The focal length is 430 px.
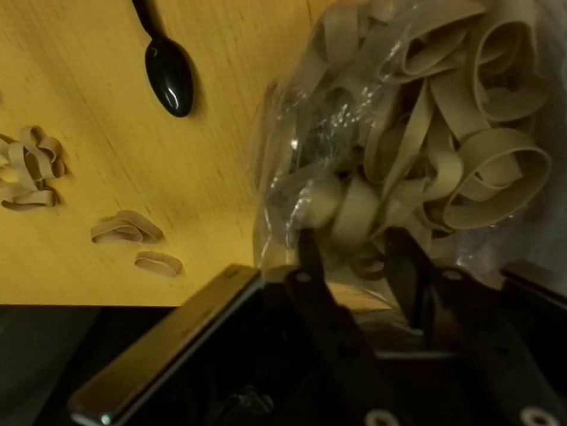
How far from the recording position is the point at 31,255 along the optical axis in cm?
54.9

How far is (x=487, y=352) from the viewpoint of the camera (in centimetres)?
9.5

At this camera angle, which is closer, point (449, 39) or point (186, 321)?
point (186, 321)

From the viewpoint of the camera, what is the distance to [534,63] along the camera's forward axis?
15.6 cm

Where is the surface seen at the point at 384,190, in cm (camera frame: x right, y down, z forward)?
(4.3, -1.0, 18.4)

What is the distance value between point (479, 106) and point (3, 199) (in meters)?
0.501

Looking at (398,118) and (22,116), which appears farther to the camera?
(22,116)

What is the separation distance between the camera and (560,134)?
0.514ft

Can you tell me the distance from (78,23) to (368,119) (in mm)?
261

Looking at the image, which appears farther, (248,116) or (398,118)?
(248,116)

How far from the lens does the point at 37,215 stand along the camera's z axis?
0.491 m

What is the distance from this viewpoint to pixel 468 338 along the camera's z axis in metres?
0.102

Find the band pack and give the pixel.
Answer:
(415, 142)

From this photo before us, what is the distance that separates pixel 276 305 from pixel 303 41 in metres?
0.231

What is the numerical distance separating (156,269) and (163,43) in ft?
0.903

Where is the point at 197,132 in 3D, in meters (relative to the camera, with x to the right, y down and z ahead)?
(-0.073, -0.069, 0.367)

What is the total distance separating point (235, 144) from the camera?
1.203 ft

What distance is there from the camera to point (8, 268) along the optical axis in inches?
22.97
